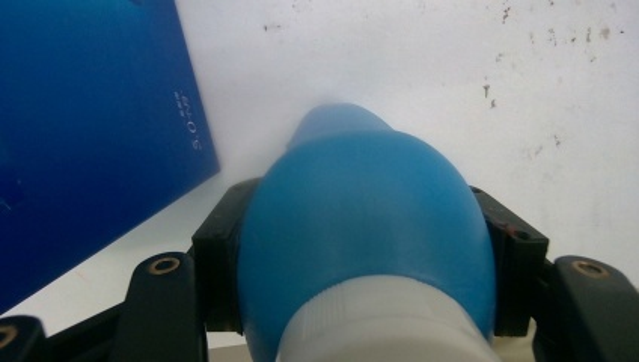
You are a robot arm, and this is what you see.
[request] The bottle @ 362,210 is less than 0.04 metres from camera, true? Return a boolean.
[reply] false
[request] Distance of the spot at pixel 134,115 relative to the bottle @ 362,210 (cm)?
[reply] 11 centimetres
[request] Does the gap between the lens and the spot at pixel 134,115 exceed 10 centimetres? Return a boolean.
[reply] true
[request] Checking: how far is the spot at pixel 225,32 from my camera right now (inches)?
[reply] 8 inches
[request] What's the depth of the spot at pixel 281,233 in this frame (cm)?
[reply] 7 centimetres
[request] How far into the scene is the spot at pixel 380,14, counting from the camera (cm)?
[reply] 20 centimetres
